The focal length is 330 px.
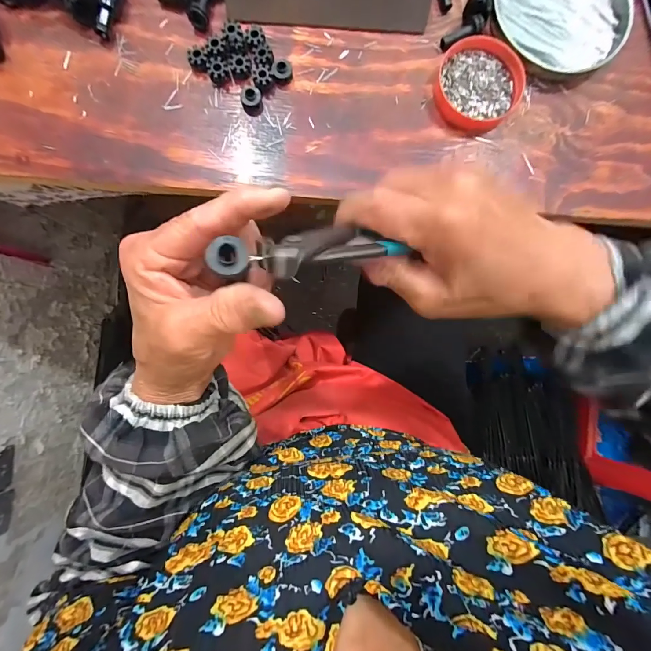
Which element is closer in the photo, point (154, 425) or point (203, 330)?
point (203, 330)

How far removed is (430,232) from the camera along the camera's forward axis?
15.8 cm

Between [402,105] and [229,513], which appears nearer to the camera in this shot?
[229,513]

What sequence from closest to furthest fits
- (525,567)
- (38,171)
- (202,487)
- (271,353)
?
(525,567) → (202,487) → (38,171) → (271,353)

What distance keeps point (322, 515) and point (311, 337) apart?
40.4 cm

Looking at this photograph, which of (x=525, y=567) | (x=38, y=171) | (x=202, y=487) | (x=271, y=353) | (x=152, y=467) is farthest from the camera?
(x=271, y=353)

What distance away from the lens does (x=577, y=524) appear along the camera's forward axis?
0.18 m

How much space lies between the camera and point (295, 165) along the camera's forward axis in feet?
1.02

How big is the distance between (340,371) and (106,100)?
14.98 inches

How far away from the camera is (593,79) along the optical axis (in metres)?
0.33

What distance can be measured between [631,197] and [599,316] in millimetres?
247

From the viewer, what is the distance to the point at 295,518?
0.19 metres

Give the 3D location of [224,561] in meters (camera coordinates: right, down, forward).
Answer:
(-0.054, 0.127, 0.179)

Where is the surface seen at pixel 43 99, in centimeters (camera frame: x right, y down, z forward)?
(-25.8, -20.7, 30.3)

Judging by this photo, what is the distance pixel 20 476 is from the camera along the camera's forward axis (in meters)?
0.74

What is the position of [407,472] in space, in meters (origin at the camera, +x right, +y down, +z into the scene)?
(0.057, 0.102, 0.230)

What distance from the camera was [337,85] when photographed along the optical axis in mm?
318

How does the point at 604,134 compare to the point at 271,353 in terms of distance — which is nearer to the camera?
the point at 604,134

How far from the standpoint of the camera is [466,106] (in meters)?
0.32

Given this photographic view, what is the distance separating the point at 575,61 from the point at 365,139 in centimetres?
21.7

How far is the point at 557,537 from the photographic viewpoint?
175 mm

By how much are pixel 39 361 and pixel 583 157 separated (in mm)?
1048

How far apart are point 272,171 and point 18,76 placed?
9.79 inches
